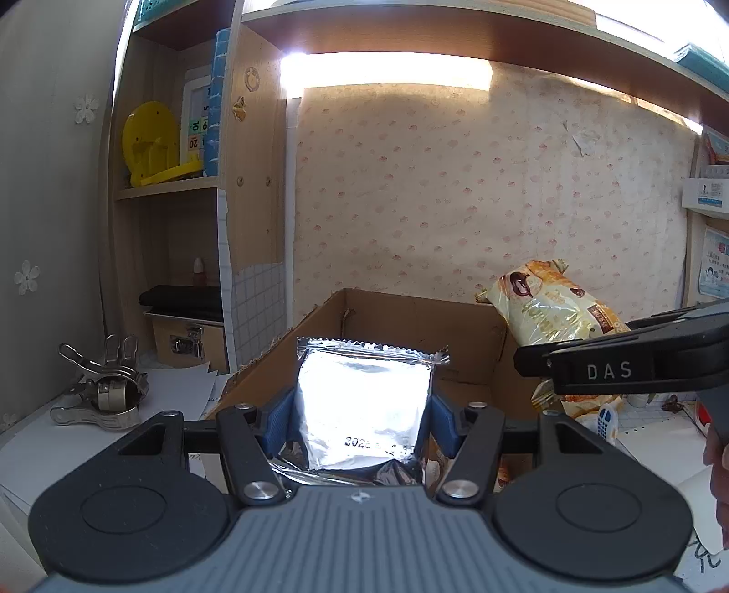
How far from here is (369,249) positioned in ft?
1.377

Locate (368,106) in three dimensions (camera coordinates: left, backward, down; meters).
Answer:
(-0.010, -0.367, -0.249)

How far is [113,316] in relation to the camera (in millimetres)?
396

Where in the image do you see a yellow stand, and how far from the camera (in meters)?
[151,141], 0.346 meters

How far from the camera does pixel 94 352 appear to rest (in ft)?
1.165

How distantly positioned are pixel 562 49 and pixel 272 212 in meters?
0.393

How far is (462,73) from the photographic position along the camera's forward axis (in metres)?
0.322

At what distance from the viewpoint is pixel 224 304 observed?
342 millimetres

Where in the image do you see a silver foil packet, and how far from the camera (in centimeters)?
(364, 402), 12.7 centimeters

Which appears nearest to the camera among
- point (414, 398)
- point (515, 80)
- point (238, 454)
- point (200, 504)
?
point (200, 504)

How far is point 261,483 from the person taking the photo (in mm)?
62

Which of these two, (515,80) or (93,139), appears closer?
(93,139)

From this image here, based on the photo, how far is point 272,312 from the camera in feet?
1.438

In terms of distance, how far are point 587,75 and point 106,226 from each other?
63.9 cm

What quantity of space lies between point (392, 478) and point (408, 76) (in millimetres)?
417

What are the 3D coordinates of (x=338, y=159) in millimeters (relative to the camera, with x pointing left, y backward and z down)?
(26, -394, -185)

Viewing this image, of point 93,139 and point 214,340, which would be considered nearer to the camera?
point 93,139

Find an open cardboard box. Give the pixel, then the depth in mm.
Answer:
(410, 314), 430 mm

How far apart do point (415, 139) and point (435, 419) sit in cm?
35.0

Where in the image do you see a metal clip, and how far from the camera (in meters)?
(105,388), 0.293 meters

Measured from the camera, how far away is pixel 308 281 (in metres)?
0.455
